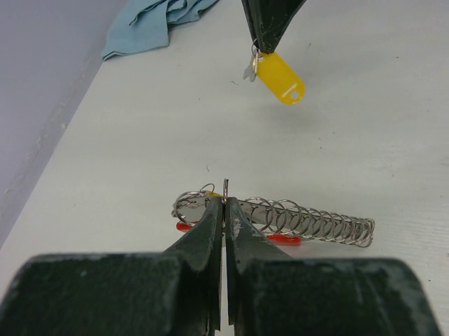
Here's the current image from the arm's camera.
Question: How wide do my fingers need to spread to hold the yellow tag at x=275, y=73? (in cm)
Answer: Edge to edge, the yellow tag at x=275, y=73 spans 2.2 centimetres.

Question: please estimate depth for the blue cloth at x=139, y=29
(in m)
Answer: Measured from the camera, the blue cloth at x=139, y=29 is 0.549 metres away.

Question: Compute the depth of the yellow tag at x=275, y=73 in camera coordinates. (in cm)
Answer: Seen from the camera, the yellow tag at x=275, y=73 lies at a depth of 20.8 centimetres.

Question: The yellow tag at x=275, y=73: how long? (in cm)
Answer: Judging from the image, the yellow tag at x=275, y=73 is about 4.4 centimetres long.

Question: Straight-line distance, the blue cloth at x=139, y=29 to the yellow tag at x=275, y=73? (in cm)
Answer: The actual distance between the blue cloth at x=139, y=29 and the yellow tag at x=275, y=73 is close to 45.5 centimetres.

